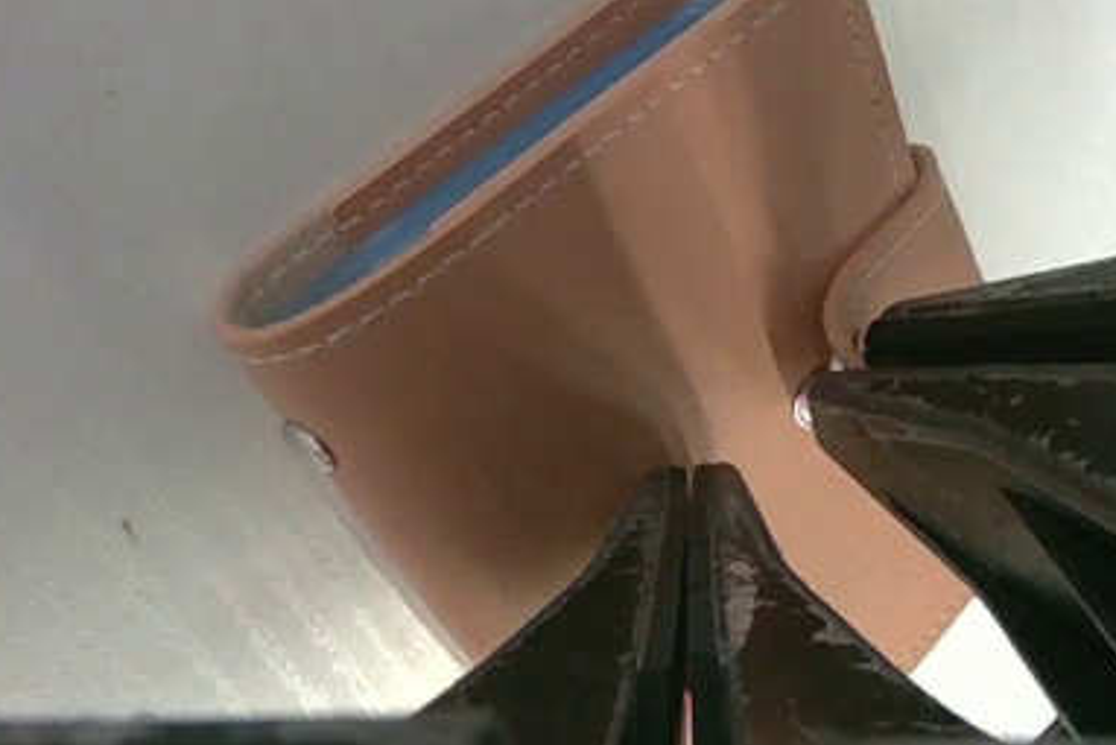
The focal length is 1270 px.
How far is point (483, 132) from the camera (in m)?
0.133
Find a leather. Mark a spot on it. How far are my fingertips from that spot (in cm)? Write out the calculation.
Where the fingertips would meet: at (688, 486), depth ~ 14.9 cm
Leather: at (585, 340), depth ~ 13.3 cm
Ahead = object depth - fingertip depth = 13.3 - 14.9 = -1.6 cm
Right of the fingertips ~ -1.1 cm
Down from the fingertips ~ -1.7 cm
Total distance = sqrt(ahead**2 + right**2 + down**2) = sqrt((-1.6)**2 + (-1.1)**2 + (-1.7)**2) = 2.6 cm
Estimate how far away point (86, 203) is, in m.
0.114
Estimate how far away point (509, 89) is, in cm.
13.3
